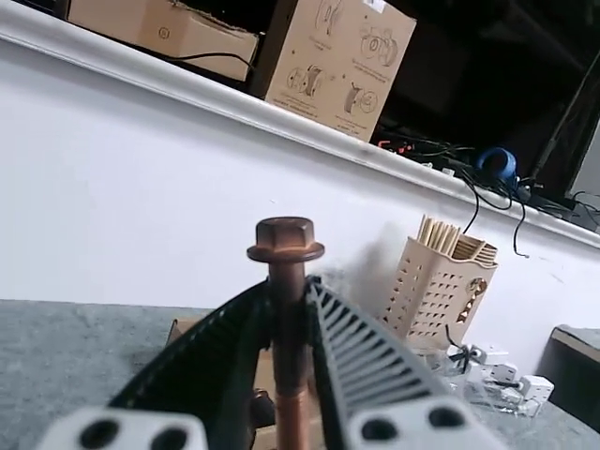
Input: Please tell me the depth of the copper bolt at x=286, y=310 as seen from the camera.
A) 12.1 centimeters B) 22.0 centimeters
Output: A
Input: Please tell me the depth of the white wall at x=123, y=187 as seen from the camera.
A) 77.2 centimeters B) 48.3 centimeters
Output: B
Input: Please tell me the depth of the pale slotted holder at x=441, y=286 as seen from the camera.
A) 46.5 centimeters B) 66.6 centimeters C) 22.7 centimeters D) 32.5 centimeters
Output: B
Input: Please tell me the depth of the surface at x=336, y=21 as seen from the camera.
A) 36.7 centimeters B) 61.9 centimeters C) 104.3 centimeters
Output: B
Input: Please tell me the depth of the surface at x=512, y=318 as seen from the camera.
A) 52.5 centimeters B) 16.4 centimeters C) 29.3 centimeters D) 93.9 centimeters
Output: D
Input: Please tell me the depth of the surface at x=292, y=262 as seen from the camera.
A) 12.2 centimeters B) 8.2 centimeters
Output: A
